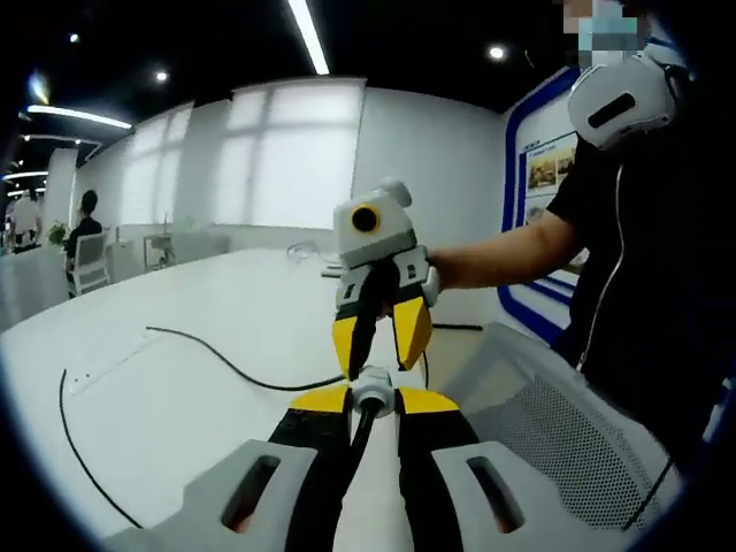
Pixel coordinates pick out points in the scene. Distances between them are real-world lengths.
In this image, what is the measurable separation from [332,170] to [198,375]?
96.46 inches

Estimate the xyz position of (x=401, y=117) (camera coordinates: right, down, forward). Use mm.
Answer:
(326, -1760, 2243)

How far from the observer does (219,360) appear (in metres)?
0.374

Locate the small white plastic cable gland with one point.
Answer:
[370, 395]

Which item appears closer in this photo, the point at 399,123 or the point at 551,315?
the point at 551,315

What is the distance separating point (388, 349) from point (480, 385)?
0.840ft

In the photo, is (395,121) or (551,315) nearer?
(551,315)

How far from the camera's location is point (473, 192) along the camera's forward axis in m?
2.388

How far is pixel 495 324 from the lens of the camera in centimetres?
30.8

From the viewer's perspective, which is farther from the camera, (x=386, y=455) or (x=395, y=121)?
(x=395, y=121)

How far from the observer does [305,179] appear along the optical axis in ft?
7.867

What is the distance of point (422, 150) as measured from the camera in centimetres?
231.4

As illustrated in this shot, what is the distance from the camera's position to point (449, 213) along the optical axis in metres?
2.443

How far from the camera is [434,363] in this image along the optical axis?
6.561ft

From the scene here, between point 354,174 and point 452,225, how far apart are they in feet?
3.840

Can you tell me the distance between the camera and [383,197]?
223 mm

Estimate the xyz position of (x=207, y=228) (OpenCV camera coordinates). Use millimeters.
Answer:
(-2047, -622, 2486)

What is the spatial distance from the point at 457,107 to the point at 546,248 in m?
2.788
